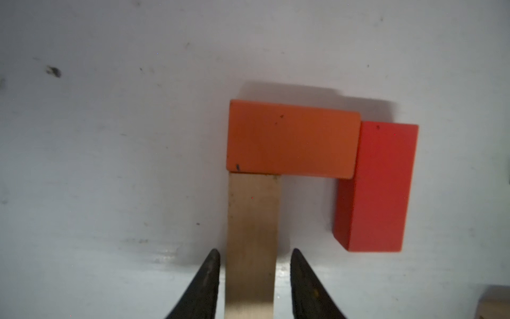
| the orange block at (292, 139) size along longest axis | 5.9 centimeters |
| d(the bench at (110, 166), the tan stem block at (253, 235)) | 7.7 centimeters |
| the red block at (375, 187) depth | 8.5 centimeters |
